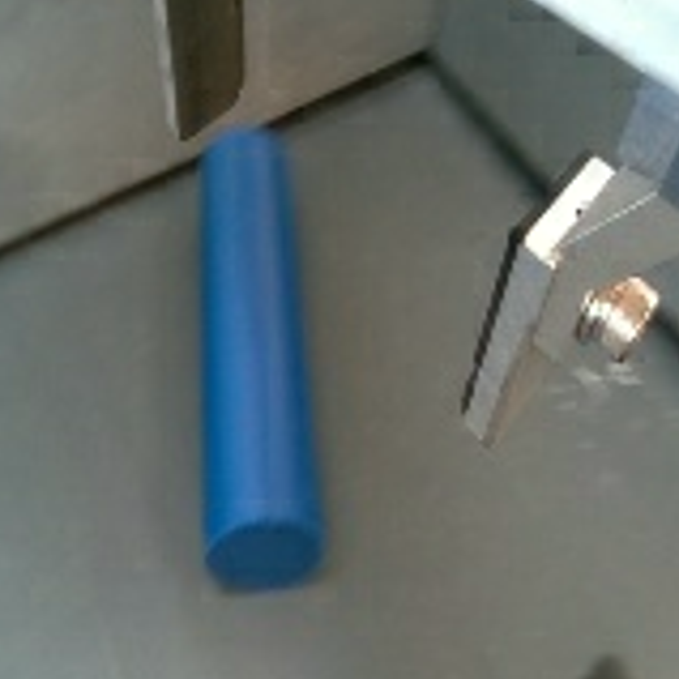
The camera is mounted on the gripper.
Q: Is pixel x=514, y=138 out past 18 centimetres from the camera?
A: yes
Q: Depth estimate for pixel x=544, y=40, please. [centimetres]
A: I'd say 34.8 centimetres.
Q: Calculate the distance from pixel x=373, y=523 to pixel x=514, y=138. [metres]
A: Best guess: 0.182 metres.
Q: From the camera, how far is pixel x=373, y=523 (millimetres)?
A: Somewhere near 252 millimetres.
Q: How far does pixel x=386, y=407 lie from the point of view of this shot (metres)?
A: Pixel x=386, y=407 sits about 0.278 metres away.
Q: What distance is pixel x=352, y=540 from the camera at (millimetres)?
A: Approximately 247 millimetres.
